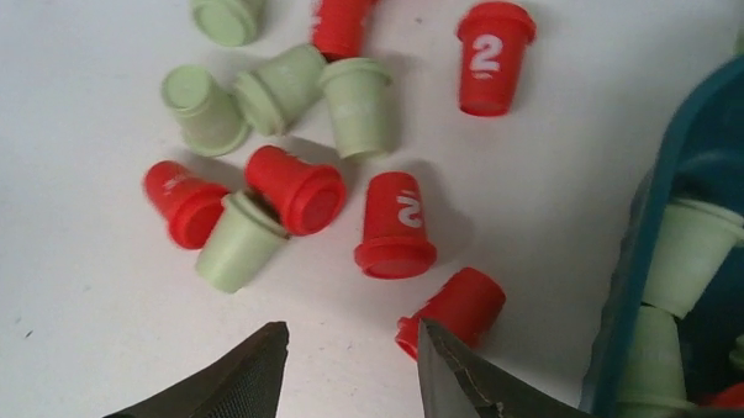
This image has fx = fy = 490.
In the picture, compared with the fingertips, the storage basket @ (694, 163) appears higher.
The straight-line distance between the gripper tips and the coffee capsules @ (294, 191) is 86 mm.
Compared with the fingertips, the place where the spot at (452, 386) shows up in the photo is lower.
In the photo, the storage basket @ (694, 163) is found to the right of the gripper.
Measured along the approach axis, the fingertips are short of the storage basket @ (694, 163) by 90 mm.
